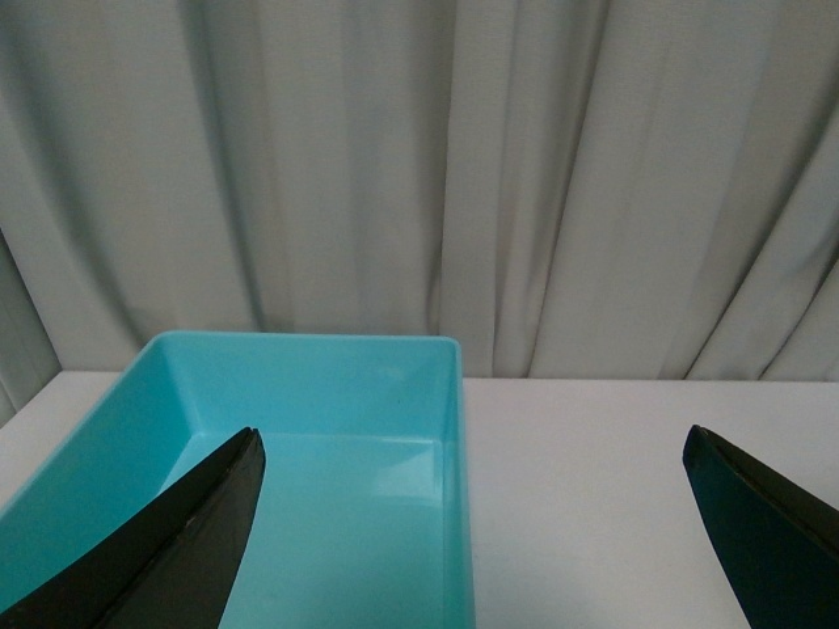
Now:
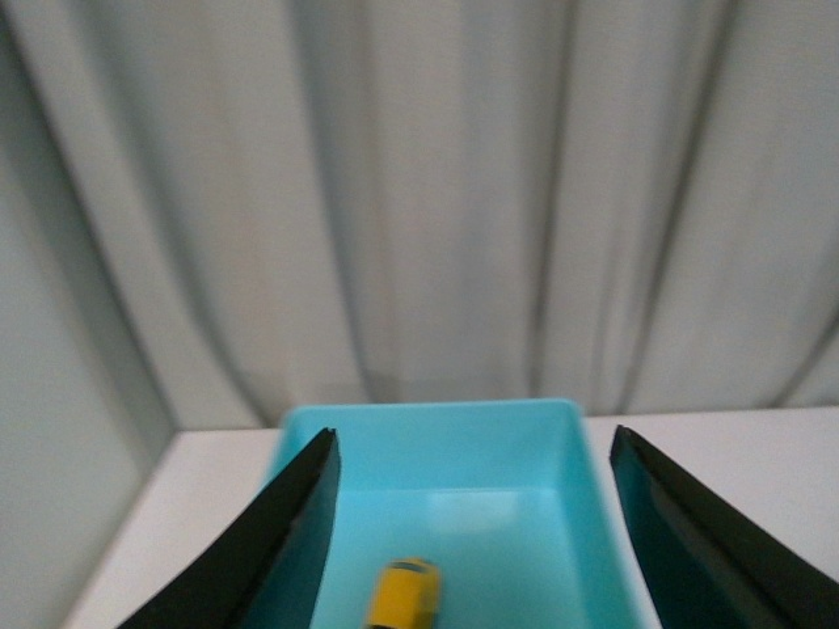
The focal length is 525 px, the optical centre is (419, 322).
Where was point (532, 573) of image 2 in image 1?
[398, 518]
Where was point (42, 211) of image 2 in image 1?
out of view
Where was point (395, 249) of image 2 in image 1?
[284, 175]
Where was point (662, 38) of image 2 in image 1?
out of view
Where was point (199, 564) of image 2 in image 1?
on the gripper
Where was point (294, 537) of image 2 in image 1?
on the gripper
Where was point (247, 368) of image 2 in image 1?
[134, 303]
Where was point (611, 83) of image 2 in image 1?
out of view
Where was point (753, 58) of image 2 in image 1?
out of view
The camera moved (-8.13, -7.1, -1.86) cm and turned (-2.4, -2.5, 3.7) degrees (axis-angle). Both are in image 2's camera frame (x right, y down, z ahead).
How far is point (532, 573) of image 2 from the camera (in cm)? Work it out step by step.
Match in image 1: (398, 518)
Lens distortion: small
Without the rotation = (398, 518) rotated by (2.4, 2.5, -3.7) degrees = (433, 493)
Disparity in x = 433 - 532 = -99 px
Pixels from centre = 433 - 419 = 14 px
Depth = (focal length * move right - pixels from centre * move ahead) / disparity = (525 * (-8.13) - 14 * (-1.86)) / (-99) = (-4268.25 - (-26.04)) / (-99) = -4242.21 / (-99) = 42.9 cm
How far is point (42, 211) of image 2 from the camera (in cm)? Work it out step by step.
Match in image 1: out of view, so can't triangulate
Depth by eye: about 42.1 cm
